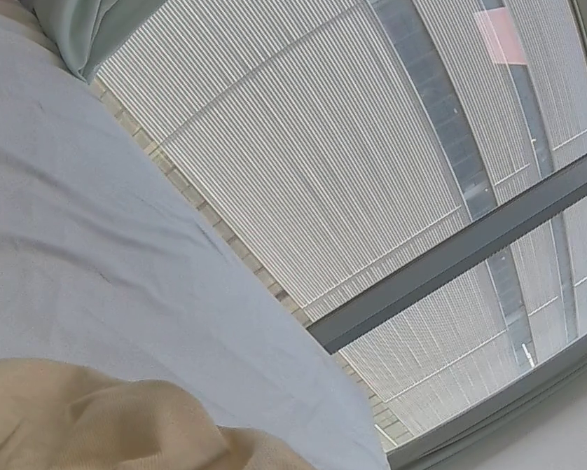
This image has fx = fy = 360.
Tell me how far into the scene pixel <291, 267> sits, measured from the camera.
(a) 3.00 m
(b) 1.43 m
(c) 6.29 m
b

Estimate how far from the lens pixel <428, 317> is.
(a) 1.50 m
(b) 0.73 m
a

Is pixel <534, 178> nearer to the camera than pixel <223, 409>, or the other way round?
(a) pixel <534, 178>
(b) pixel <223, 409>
b

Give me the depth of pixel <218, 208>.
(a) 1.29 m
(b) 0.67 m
a

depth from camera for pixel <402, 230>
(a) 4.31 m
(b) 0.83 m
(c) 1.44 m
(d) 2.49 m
c

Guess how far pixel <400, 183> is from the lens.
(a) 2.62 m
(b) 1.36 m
b

